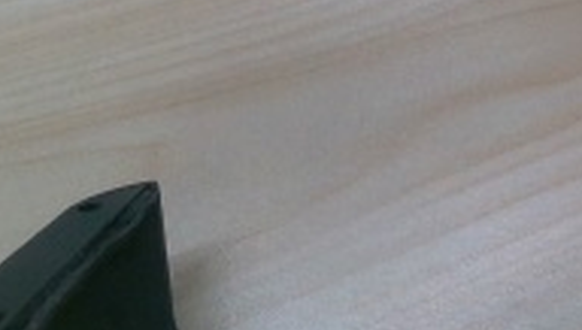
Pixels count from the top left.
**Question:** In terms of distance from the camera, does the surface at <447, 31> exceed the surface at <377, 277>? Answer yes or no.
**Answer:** Yes.

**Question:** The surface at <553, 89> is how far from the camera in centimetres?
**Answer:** Approx. 14.8 cm.

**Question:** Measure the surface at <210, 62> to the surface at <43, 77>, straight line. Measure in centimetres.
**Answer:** Approx. 4.0 cm.

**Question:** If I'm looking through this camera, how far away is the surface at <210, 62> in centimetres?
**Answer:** Approx. 16.2 cm.

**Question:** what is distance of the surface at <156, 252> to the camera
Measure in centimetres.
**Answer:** Approx. 9.3 cm.

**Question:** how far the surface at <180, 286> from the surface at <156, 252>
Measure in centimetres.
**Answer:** Approx. 3.3 cm.

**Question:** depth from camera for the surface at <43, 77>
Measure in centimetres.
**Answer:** Approx. 16.5 cm.

